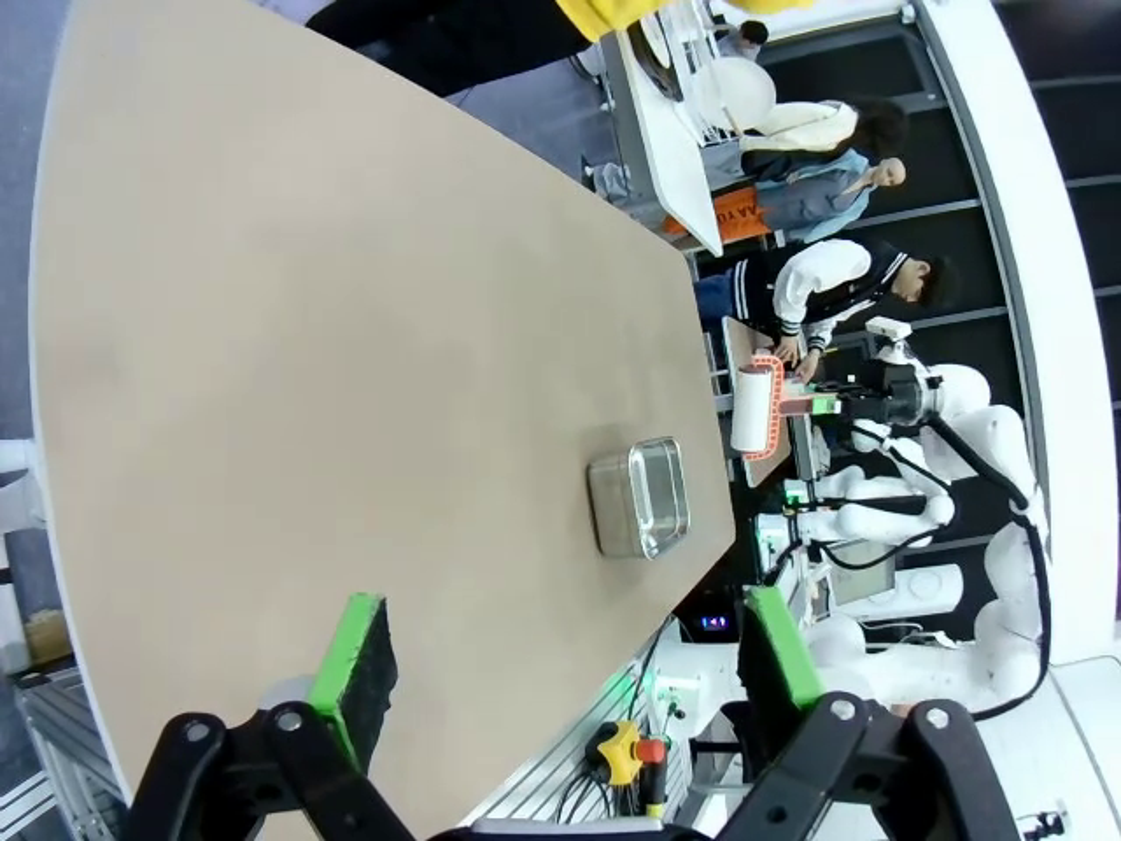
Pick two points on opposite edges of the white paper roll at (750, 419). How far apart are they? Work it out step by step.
True size: about 10.1 cm
Edges: (749, 453), (753, 372)
Size in the image = sqrt((753 - 749)^2 + (453 - 372)^2) = 81 px
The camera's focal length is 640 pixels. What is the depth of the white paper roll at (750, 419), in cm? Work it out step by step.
Depth = focal length * true size / size in the image = 640 * 10.1 / 81 = 79.8 cm
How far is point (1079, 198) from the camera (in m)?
3.417
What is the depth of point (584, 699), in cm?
59.3
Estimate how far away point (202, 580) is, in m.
0.275
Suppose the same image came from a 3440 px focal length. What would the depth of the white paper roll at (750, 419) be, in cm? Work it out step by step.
Depth = focal length * true size / size in the image = 3440 * 10.1 / 81 = 428.9 cm
